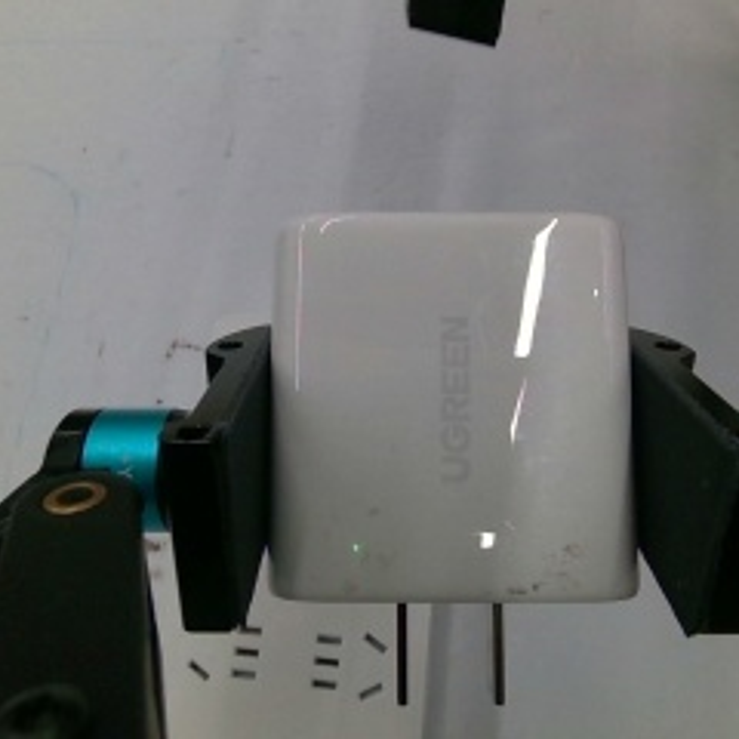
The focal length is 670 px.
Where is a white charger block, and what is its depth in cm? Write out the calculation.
Pixel: (451, 361)
Edges: (275, 409), (629, 409)
Apparent size = 629 - 275 = 354 px
Actual size ≈ 4.7 cm
Depth = focal length · actual size / apparent size = 670 · 4.7 / 354 = 8.9 cm
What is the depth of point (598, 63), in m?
0.297
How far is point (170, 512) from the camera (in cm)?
7.5
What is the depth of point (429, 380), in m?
0.086
